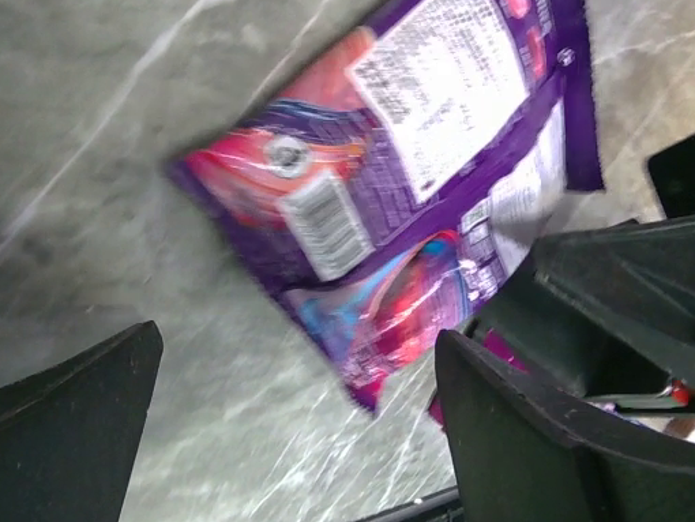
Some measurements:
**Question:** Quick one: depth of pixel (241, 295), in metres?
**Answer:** 0.184 metres

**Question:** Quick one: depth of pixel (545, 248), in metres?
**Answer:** 0.189 metres

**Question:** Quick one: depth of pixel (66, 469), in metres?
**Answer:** 0.092 metres

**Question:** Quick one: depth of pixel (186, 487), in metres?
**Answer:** 0.208 metres

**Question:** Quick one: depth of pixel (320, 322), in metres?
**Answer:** 0.172 metres

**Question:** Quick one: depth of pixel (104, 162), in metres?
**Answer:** 0.130 metres

